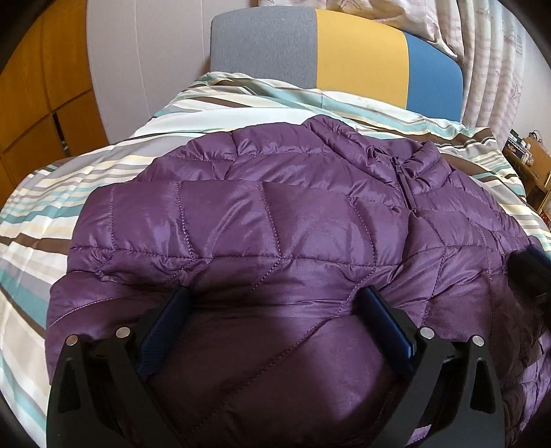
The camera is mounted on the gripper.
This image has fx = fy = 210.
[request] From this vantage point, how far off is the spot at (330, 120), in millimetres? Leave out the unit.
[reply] 209
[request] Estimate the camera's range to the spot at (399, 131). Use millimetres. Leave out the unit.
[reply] 610
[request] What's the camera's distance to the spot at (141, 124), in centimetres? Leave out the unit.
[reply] 99.8
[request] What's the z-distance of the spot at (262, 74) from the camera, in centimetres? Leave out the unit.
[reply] 59.0
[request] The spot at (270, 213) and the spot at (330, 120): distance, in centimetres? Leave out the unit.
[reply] 15.9
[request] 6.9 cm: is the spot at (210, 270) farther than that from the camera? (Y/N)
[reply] Y
